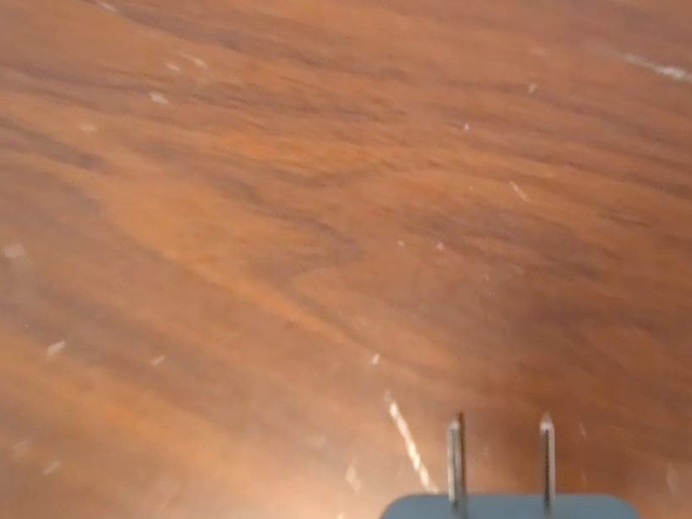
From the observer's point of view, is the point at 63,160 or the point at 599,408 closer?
the point at 599,408

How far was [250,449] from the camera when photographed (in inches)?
5.41

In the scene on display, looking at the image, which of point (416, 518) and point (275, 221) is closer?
point (416, 518)

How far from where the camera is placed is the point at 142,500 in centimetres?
14.7

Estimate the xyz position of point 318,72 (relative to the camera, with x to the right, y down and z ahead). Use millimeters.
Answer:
(-4, -36, 131)

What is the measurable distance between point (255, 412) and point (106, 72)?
0.078 metres

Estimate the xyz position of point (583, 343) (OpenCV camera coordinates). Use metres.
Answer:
(0.050, 0.016, 0.113)

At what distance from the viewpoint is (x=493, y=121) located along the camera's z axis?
0.119m

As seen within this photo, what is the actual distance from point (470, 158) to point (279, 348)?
5.8cm

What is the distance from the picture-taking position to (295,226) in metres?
0.134

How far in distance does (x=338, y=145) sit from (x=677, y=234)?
7.3 centimetres

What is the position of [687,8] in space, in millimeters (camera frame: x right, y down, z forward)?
(66, -46, 107)

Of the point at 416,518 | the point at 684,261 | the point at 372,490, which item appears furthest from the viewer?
the point at 372,490

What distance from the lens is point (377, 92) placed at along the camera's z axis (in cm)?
12.7

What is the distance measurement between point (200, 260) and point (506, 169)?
0.071 m

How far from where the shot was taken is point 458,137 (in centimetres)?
12.1

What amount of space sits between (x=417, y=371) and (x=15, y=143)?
105mm

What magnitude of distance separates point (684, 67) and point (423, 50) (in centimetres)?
5.2

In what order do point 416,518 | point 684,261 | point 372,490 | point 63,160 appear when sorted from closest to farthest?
point 416,518
point 684,261
point 372,490
point 63,160

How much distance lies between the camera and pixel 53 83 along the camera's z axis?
0.499 feet

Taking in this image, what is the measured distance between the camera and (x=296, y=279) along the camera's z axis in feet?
0.438

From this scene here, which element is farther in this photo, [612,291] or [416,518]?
[612,291]

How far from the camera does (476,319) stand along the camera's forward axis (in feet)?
0.394
